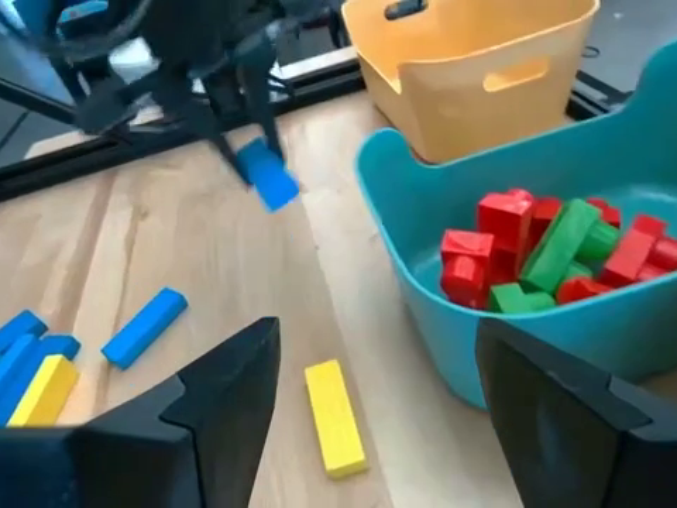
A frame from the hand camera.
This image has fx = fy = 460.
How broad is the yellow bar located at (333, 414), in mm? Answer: Close to 25 mm.
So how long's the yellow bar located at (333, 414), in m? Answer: That's around 0.074 m.
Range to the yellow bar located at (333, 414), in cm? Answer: It's about 28.5 cm away.
